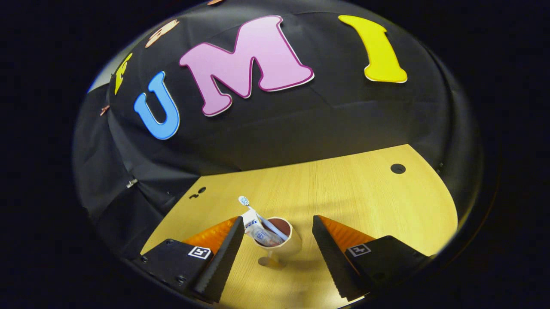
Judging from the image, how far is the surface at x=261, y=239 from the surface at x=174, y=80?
About 56.4 cm.
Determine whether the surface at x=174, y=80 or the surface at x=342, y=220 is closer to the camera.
The surface at x=342, y=220.
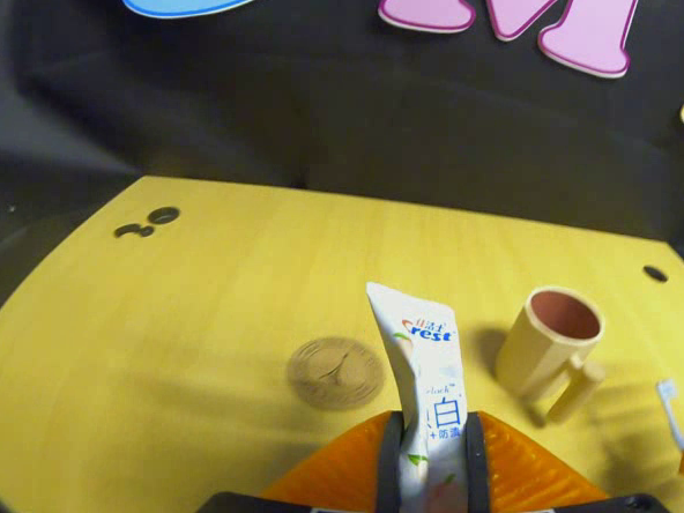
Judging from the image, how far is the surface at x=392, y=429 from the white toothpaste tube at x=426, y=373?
About 2.7 cm.
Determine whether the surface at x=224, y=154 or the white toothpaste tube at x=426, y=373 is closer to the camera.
The white toothpaste tube at x=426, y=373.
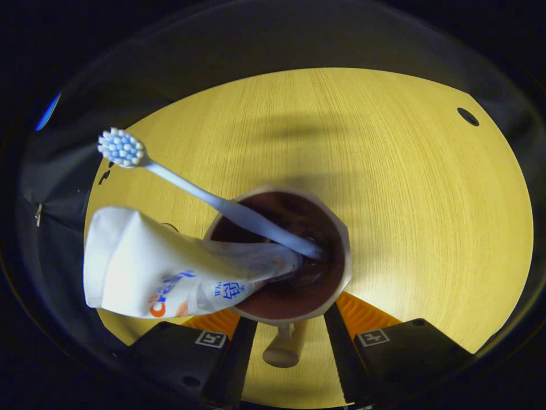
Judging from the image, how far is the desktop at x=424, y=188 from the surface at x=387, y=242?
About 8.8 cm.
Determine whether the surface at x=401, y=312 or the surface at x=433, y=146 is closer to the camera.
The surface at x=401, y=312.
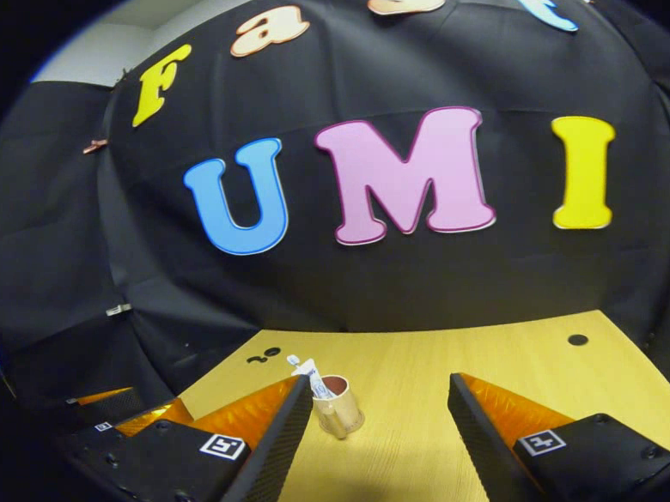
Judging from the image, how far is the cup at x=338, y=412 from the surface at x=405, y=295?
About 36.0 cm.
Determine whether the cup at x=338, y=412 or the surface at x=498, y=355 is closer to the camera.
The cup at x=338, y=412.
